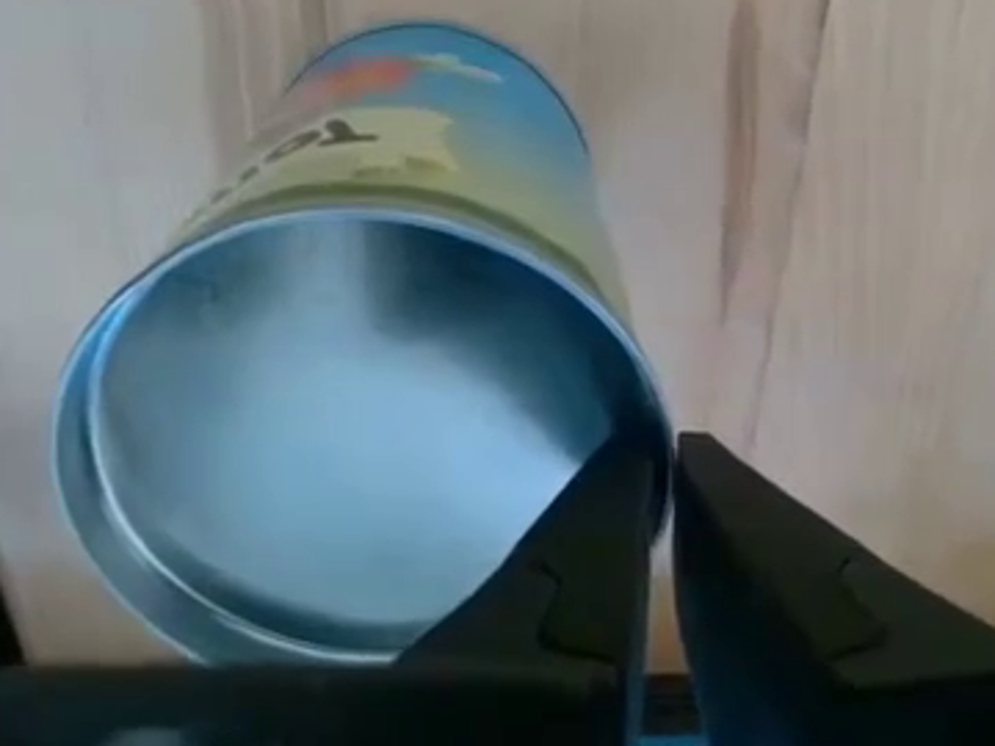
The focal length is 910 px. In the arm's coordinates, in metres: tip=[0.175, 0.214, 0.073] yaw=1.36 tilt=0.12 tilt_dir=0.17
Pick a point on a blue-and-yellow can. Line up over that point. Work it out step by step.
Blue-and-yellow can: at (366, 451)
Going straight down, the gripper lands at: (620, 215)
Error right in the picture ~ -0.039 m
Error up in the picture ~ -0.001 m
Picture right, in the arm's axes = (cos(yaw), sin(yaw)) = (cos(1.36), sin(1.36)) = (0.209, 0.978)
Picture up, in the arm's axes = (-sin(yaw), cos(yaw)) = (-0.978, 0.209)
Move = error right * picture right + error up * picture up = -0.039 * (0.209, 0.978) + (-0.001) * (-0.978, 0.209) = (-0.007, -0.038) m
New position = tip + move = (0.175, 0.214) + (-0.007, -0.038) = (0.168, 0.176) m
Length of the move = sqrt((-0.007)**2 + (-0.038)**2) = 0.039 m
Lined up to begin with (within 0.02 m)? 0.039 >= 0.02, so no
